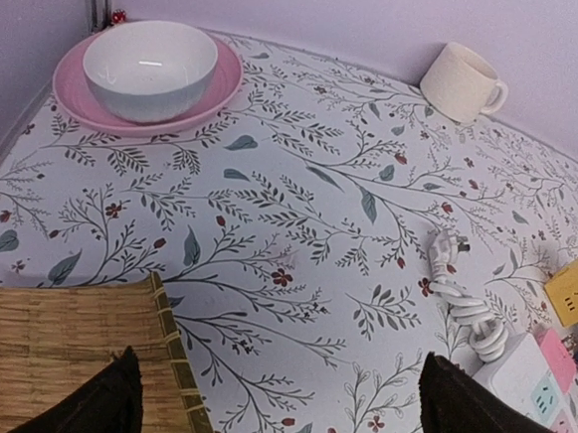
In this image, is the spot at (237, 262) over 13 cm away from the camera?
yes
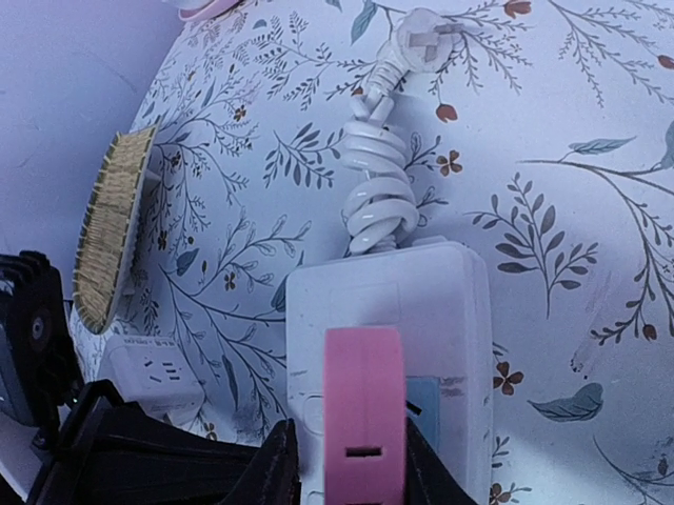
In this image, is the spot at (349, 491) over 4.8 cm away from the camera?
yes
